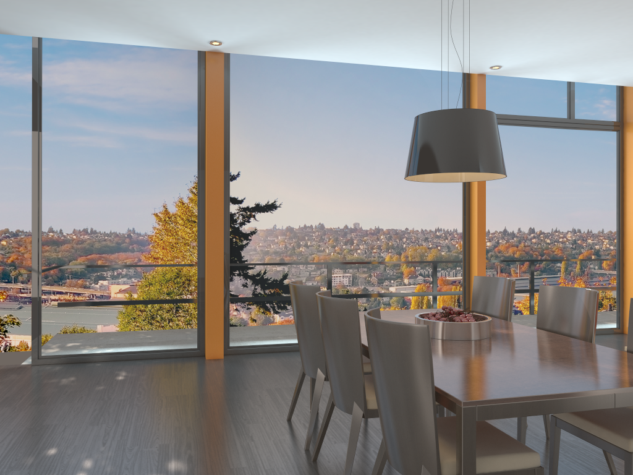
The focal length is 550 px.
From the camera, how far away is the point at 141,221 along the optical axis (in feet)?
18.4

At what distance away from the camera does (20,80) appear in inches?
304

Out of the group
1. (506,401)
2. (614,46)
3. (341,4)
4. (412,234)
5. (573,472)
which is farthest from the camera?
(412,234)

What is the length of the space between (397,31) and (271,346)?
3441 mm

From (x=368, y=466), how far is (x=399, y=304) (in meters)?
3.41

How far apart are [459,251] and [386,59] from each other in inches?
93.8

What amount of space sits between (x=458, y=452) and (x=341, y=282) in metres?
4.28

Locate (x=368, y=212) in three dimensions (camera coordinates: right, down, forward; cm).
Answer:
(59, -23, 625)

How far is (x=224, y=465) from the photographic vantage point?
3.03 m

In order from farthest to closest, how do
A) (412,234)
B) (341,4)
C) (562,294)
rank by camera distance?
(412,234) → (341,4) → (562,294)

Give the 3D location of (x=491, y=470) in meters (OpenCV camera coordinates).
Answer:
(0.63, 0.86, 1.98)

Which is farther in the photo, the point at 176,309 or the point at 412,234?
the point at 412,234

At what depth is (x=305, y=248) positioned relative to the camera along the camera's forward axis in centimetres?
606

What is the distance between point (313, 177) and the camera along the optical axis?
608 centimetres

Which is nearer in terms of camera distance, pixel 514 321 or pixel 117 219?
pixel 117 219

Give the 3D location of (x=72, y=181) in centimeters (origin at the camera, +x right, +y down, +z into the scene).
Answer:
(-243, -51, 546)

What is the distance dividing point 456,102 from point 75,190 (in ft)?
14.3

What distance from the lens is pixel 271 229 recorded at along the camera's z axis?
235 inches

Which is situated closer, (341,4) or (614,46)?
(341,4)

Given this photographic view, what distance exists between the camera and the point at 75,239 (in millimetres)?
5462

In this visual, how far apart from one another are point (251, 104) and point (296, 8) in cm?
155

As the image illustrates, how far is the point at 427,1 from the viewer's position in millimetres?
4398

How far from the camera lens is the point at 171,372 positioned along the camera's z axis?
16.7 ft
